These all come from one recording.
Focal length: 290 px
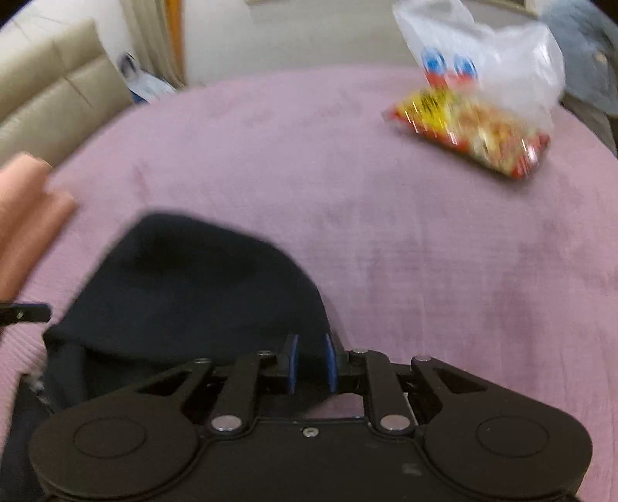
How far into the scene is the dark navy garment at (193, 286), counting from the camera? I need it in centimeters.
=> 22.9
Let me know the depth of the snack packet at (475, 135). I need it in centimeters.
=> 32.2
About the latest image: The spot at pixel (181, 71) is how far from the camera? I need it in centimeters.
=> 136.5
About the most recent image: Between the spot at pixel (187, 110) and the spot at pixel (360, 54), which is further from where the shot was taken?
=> spot at pixel (360, 54)
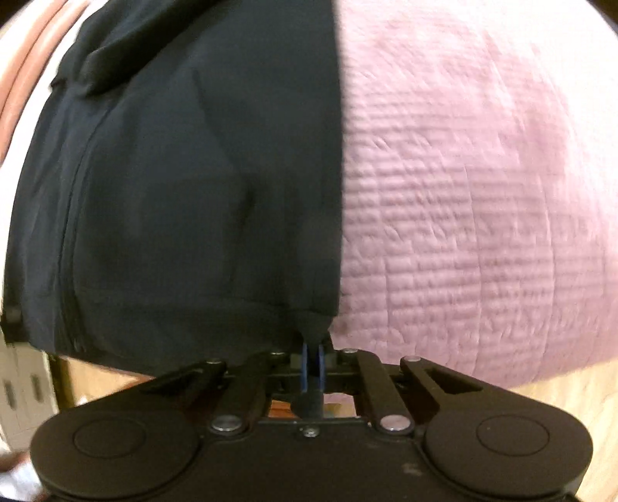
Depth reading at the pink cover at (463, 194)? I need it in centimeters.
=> 18.3
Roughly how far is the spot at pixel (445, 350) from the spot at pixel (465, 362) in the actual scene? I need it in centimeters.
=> 2.0
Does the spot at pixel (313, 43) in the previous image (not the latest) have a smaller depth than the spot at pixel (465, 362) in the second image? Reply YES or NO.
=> NO
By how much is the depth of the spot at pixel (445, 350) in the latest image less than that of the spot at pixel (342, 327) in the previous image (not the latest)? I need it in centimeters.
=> 4.8
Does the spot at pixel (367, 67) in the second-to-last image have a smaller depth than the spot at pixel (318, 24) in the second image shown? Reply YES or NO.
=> NO
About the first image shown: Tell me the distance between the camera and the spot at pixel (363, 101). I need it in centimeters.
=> 53.4
